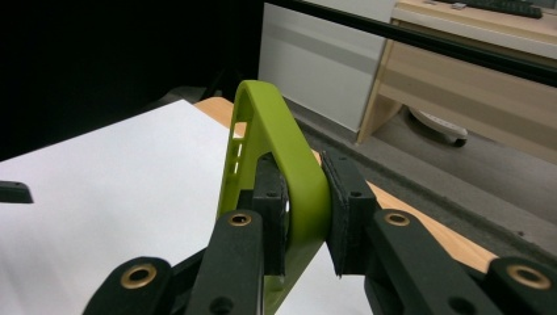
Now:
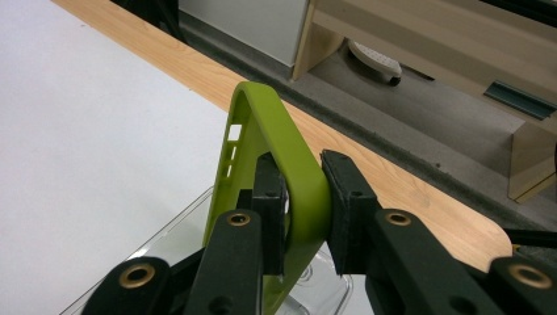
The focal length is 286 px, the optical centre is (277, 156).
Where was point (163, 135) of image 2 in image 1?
hidden
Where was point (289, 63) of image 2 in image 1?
[355, 129]
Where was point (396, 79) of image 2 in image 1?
[461, 141]
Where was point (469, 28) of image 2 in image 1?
[545, 101]
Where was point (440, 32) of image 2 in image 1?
[512, 104]
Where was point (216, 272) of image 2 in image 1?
on the gripper
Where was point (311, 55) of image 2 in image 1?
[375, 120]
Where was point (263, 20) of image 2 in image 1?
[331, 92]
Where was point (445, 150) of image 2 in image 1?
[527, 216]
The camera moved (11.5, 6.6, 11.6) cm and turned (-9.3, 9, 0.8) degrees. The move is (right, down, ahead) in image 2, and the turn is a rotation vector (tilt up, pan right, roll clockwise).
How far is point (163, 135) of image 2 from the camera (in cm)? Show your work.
Match in image 1: hidden, so can't triangulate
Depth: about 29.4 cm
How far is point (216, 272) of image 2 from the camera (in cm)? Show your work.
Match in image 1: it moves with the camera, so can't triangulate
Depth: about 5.3 cm
